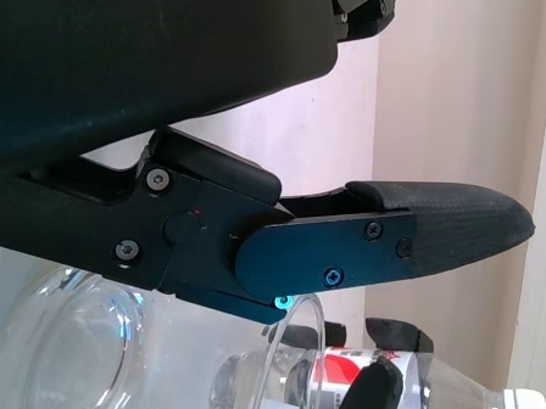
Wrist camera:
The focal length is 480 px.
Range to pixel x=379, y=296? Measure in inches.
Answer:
27 inches or so.
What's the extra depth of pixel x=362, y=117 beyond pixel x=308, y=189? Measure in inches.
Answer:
The gap is 6 inches.
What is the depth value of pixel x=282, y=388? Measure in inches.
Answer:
I'd say 7 inches.
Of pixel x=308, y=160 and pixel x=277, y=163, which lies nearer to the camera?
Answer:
Pixel x=277, y=163.
